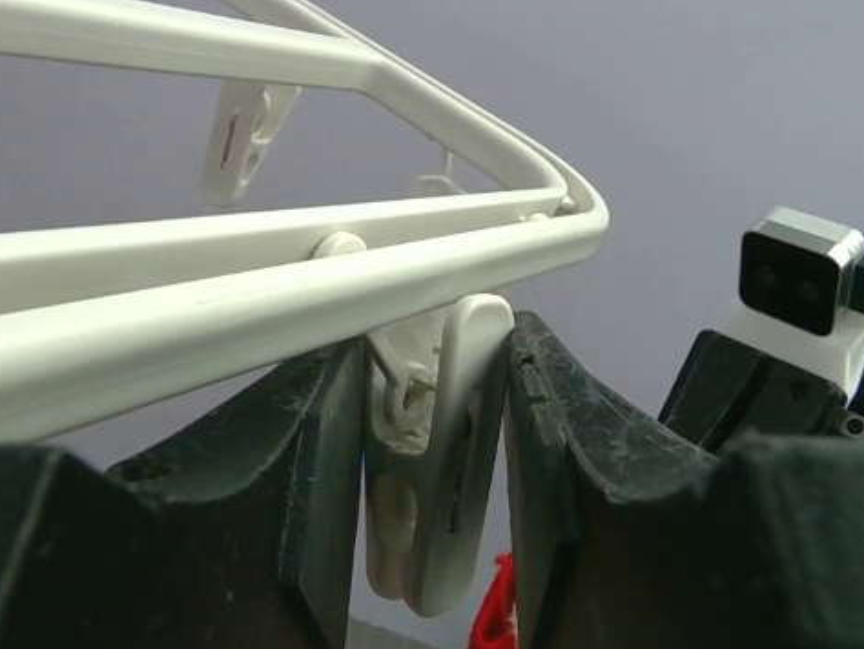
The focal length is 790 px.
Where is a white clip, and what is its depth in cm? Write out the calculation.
Location: (436, 387)
Edge pixels: (431, 615), (441, 311)
Apparent size = √((441 - 431)² + (615 - 311)²) = 304 px
Actual size ≈ 5.3 cm
Depth = focal length × actual size / apparent size = 790 × 5.3 / 304 = 13.8 cm
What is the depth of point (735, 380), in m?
0.310
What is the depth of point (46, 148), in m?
0.620
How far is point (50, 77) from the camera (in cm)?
60.6
